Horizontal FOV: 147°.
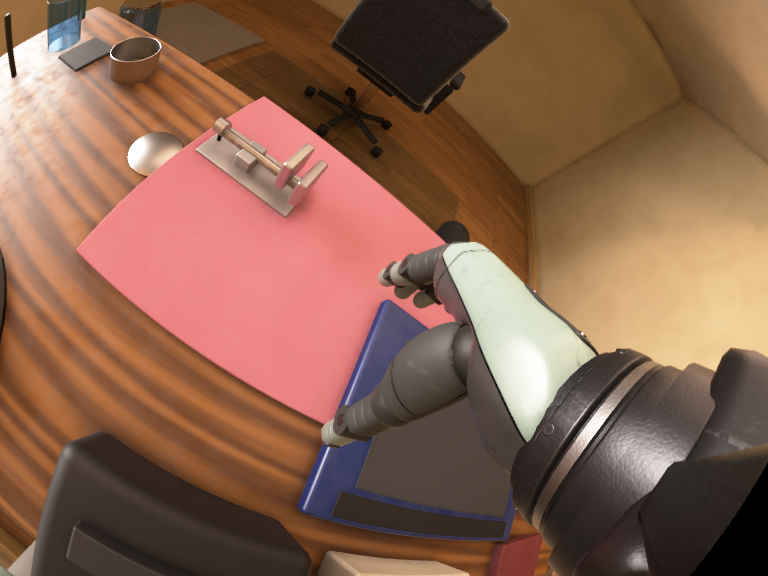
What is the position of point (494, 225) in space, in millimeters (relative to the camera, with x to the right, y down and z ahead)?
(1016, -575, 2585)

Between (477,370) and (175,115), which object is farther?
(175,115)

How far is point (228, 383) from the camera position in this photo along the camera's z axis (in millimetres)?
331

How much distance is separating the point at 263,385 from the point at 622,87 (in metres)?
4.128

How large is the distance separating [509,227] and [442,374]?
3038mm

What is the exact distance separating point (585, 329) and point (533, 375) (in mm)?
2381

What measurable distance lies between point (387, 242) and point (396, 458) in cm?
38.3

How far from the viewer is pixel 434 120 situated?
2.684m

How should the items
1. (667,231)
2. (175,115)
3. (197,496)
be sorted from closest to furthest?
(197,496) < (175,115) < (667,231)

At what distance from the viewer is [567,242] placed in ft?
8.368

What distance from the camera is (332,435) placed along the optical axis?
146 mm

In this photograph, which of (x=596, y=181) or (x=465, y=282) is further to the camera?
(x=596, y=181)

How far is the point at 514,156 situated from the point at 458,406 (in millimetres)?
3802

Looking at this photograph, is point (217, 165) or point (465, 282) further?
point (217, 165)

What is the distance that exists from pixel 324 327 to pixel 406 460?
0.242m

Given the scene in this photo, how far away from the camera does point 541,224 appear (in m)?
3.041

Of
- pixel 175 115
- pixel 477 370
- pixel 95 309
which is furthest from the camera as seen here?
pixel 175 115

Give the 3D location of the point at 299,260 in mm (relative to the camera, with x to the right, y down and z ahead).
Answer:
(-129, -42, 443)

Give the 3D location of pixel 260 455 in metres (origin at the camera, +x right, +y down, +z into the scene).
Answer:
(-0.158, 0.215, 0.320)

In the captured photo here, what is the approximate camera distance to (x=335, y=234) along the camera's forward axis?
1.643 ft

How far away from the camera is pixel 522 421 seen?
0.064 m

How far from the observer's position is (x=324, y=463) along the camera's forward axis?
1.117 ft

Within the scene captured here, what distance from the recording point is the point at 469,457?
0.482 meters
